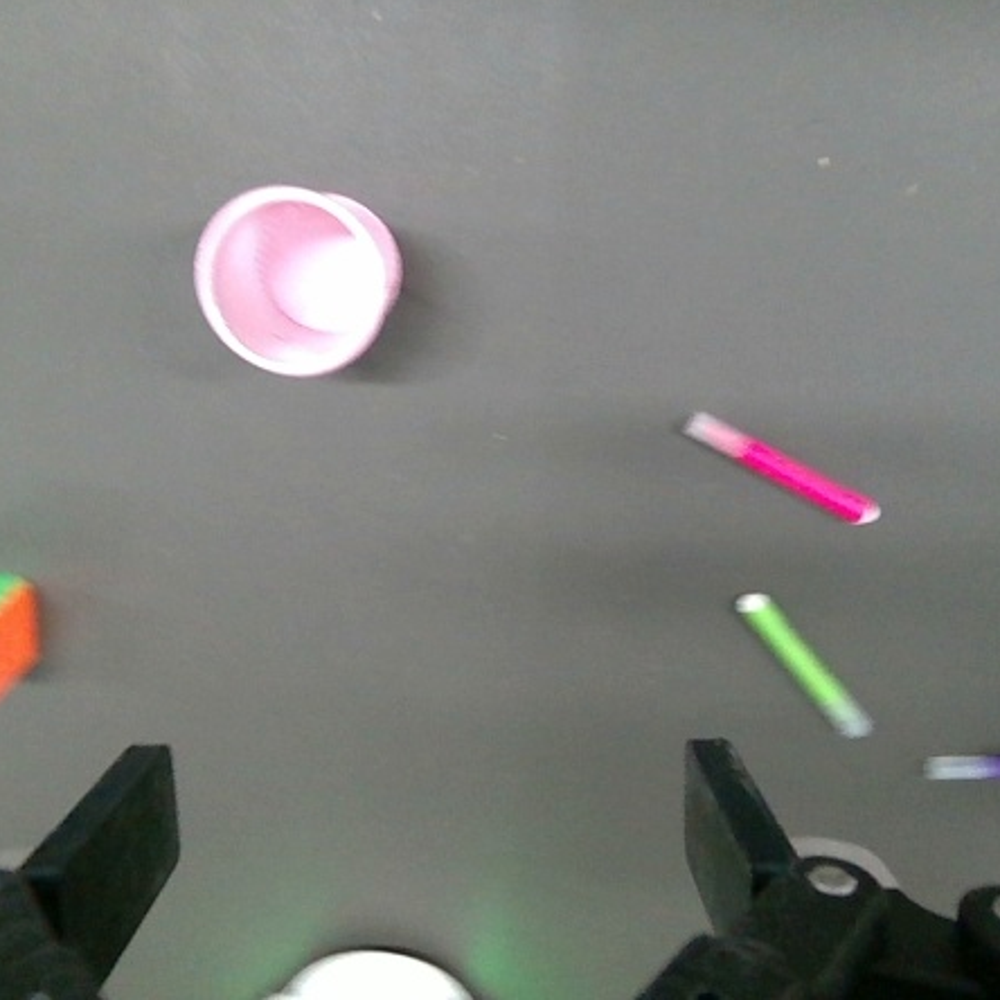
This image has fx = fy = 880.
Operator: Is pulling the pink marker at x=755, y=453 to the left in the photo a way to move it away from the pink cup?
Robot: no
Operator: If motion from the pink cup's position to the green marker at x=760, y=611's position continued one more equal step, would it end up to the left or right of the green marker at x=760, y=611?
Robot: right
